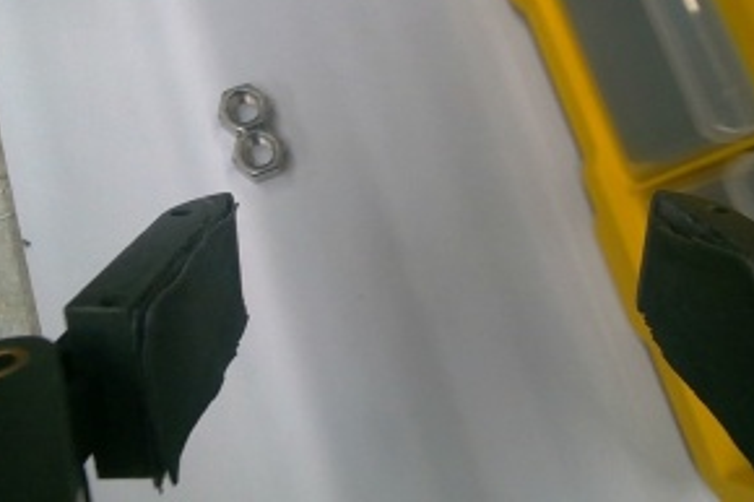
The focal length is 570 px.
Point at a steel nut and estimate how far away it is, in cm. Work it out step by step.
Pixel: (245, 105)
Endpoints: (219, 107), (269, 107)
Size in the image = 269 - 219 = 50 px
Real size ≈ 2.1 cm
Depth = focal length · real size / size in the image = 570 · 2.1 / 50 = 23.9 cm
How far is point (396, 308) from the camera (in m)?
0.247
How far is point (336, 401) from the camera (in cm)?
23.5
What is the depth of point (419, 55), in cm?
27.7
